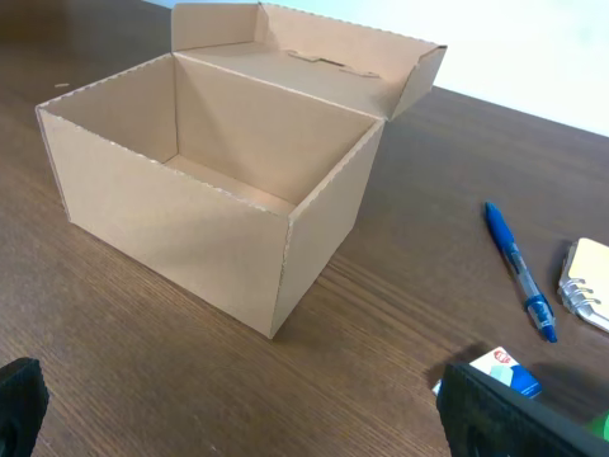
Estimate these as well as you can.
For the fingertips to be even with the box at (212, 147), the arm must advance 311 mm.
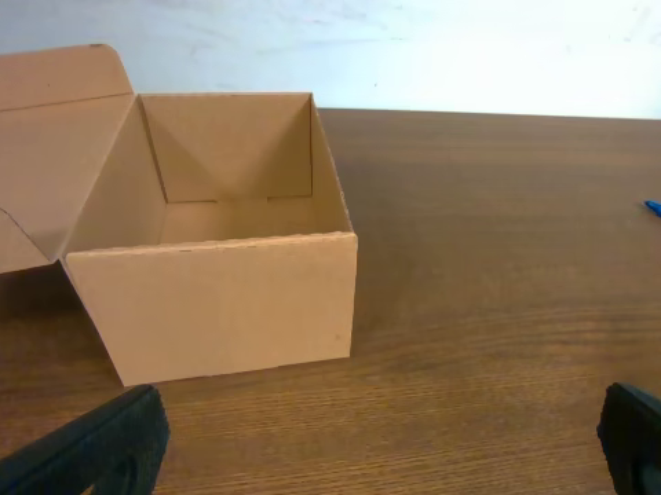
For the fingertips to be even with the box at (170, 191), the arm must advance 299 mm.
